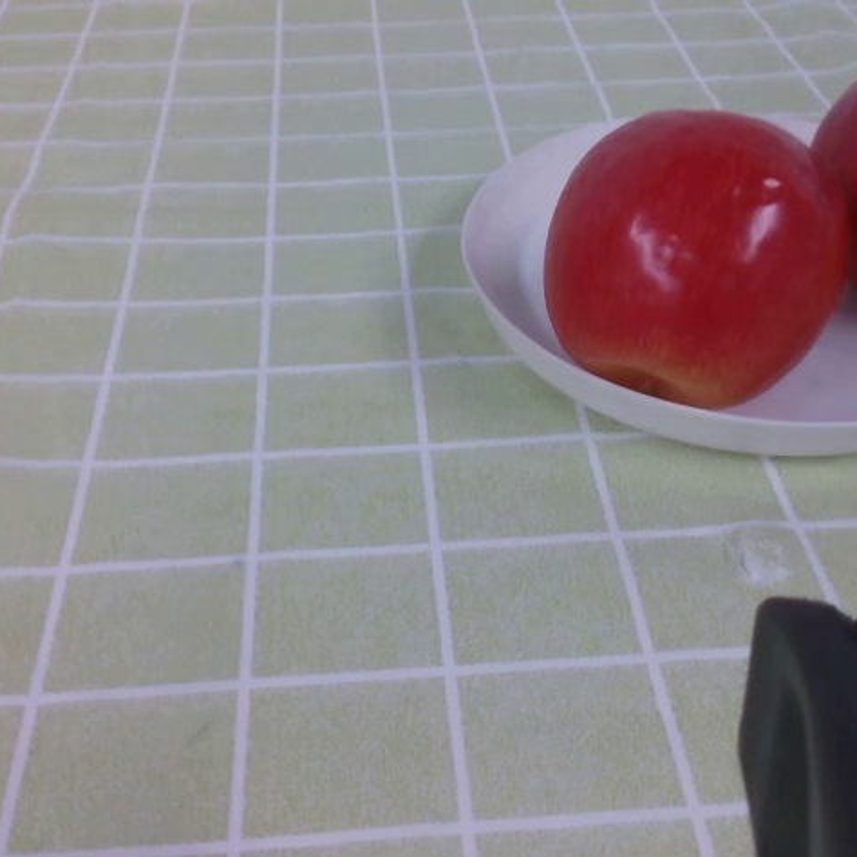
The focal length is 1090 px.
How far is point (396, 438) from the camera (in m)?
0.321
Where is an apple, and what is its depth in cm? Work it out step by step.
Location: (700, 239)
Edge pixels: (556, 212), (840, 298)
Span in the image = √((840 - 556)² + (298 - 212)²) = 297 px
Physical span ≈ 7.9 cm
Distance = focal length · physical span / span in the image = 1090 · 7.9 / 297 = 29.0 cm
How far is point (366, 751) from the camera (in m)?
0.244
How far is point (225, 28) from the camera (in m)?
0.555
